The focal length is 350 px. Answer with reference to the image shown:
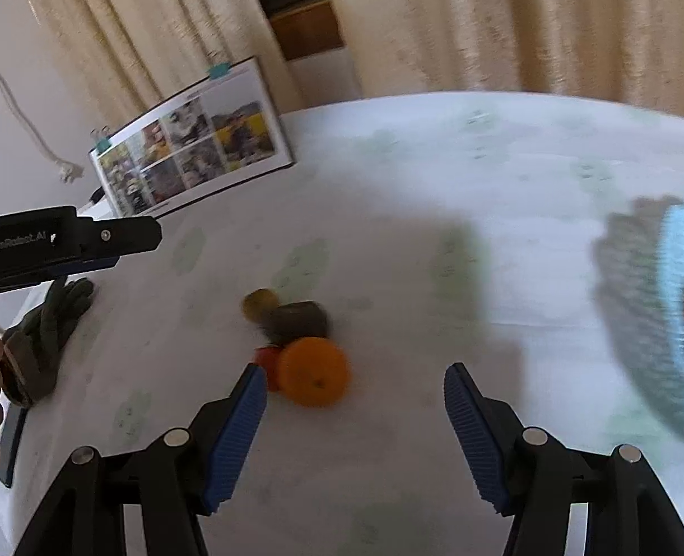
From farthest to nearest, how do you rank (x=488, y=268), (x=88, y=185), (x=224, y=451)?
(x=88, y=185)
(x=488, y=268)
(x=224, y=451)

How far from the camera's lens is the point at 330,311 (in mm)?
234

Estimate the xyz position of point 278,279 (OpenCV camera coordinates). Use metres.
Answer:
(-0.051, 0.001, 0.272)

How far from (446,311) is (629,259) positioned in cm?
14.1

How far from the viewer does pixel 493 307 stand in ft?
0.64

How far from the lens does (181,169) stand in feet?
1.32

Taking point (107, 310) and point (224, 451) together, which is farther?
point (107, 310)

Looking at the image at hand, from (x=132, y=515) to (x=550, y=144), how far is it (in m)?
0.48

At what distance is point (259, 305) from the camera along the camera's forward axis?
0.767 feet

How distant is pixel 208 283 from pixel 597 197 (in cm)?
34.6

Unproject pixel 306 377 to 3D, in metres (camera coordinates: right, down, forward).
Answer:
(-0.019, 0.051, 0.172)

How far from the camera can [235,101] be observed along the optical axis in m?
0.35

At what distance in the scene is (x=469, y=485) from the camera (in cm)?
13.6

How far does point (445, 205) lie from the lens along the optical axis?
10.47 inches

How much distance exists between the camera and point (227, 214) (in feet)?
1.22

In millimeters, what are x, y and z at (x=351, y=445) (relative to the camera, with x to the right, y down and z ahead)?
(5, 90, 170)

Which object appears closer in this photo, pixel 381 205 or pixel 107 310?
pixel 381 205

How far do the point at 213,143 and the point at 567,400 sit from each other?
432 mm

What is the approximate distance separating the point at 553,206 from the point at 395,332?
0.16 m

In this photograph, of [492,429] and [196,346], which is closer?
[492,429]

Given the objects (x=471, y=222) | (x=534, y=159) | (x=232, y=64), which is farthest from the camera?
(x=232, y=64)

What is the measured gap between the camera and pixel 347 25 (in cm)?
45.8

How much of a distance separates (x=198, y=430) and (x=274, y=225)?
0.856ft
